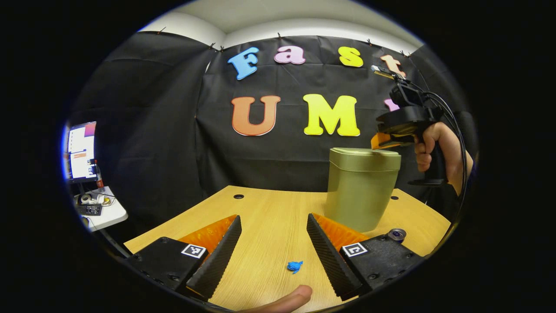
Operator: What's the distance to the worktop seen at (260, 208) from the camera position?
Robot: 545 millimetres from the camera.
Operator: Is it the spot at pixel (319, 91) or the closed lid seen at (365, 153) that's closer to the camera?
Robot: The closed lid seen at (365, 153), I think.
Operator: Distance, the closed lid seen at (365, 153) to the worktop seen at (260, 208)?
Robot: roughly 453 millimetres
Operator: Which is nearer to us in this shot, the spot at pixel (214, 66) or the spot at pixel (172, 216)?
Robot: The spot at pixel (172, 216) is nearer.
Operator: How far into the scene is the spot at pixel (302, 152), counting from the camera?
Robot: The camera is 815 millimetres from the spot at pixel (302, 152).
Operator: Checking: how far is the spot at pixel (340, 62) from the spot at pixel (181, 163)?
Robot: Around 1389 millimetres.
